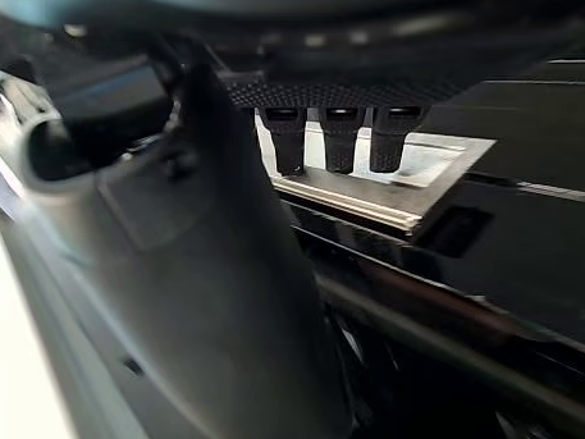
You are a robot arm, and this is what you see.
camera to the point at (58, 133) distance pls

about 5 centimetres

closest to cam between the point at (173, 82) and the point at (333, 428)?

the point at (173, 82)

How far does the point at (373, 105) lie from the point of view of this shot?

about 8 centimetres

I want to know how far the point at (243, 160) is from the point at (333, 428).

about 6 centimetres

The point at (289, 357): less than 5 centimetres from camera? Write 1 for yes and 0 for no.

0

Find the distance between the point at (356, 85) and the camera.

about 7 centimetres

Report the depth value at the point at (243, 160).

about 6 centimetres

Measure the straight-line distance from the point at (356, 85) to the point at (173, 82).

about 3 centimetres

